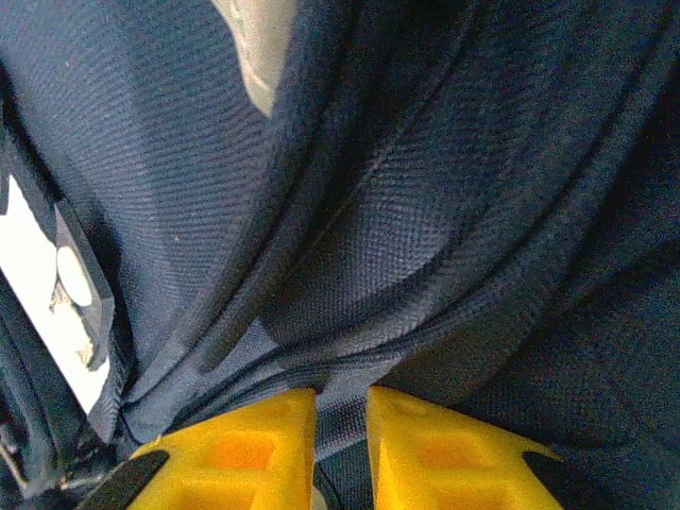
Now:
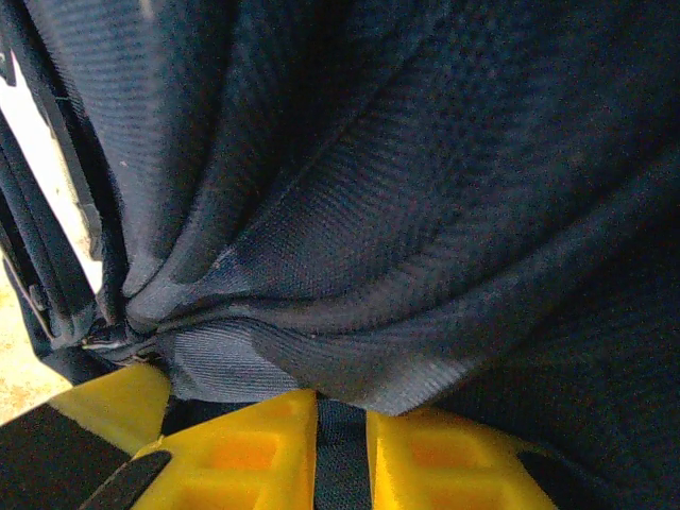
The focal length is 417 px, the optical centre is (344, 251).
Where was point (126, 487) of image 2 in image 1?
on the gripper
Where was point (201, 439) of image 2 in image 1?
on the gripper
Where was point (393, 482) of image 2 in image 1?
on the gripper
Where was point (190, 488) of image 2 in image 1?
on the gripper
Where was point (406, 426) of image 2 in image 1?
on the gripper
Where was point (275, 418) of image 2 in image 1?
on the gripper
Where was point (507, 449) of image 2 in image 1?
on the gripper
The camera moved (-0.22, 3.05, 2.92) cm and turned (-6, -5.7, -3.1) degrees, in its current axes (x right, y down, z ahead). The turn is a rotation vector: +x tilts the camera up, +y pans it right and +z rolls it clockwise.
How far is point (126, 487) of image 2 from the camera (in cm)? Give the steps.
Same point in image 1: it moves with the camera, so can't triangulate
Depth by eye ≈ 5.5 cm
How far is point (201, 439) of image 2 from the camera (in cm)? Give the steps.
Same point in image 1: it moves with the camera, so can't triangulate
Depth by eye ≈ 6.8 cm
